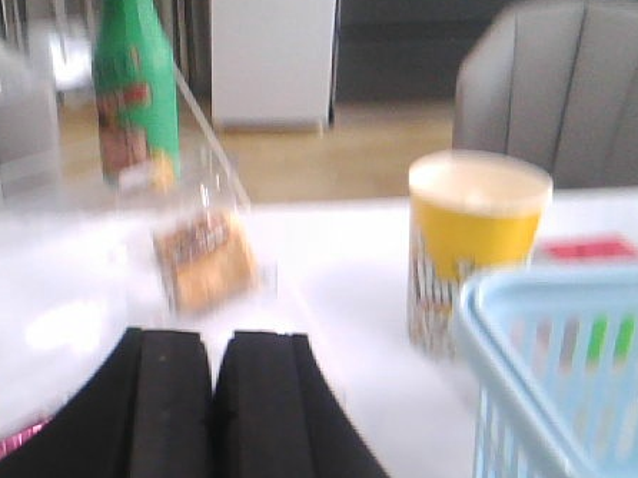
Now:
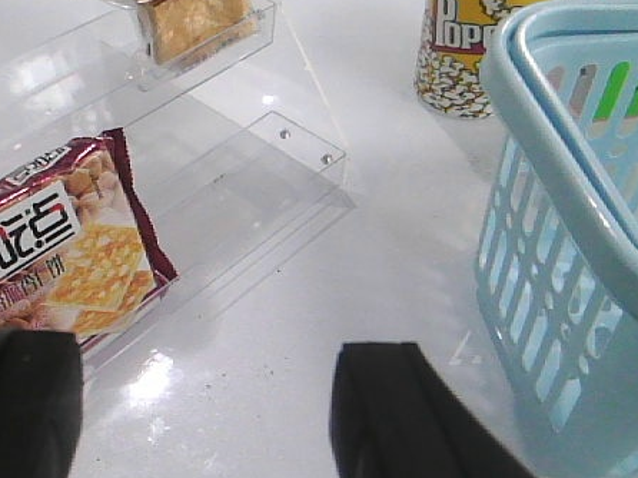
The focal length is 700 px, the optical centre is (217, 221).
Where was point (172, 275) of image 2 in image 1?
out of view
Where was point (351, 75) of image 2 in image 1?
[348, 322]
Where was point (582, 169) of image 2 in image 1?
[535, 412]
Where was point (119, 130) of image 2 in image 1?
hidden
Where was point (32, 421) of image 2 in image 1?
on the gripper
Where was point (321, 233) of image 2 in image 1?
hidden
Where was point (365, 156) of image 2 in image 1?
[365, 398]
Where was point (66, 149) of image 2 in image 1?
hidden
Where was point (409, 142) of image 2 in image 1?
[405, 385]
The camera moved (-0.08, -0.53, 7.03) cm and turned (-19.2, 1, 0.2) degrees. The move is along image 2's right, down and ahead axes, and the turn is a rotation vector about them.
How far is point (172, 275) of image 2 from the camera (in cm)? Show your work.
In image 1: out of view, so can't triangulate
Estimated depth ≈ 47.4 cm
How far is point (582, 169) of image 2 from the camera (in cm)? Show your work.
In image 1: (535, 412)
Lens distortion: small
Corrected for the turn = (535, 412) rotated by (19.2, -1, -0.2) degrees = (510, 171)
Parallax in x = 510 - 582 = -72 px
Pixels from centre = 510 - 217 = 293 px
Depth = (focal length · move right - pixels from centre · move ahead) / parallax = (700 · (-0.08) - 293 · 7.03) / (-72) = (-56 - 2059.79) / (-72) = -2115.79 / (-72) = 29.4 cm
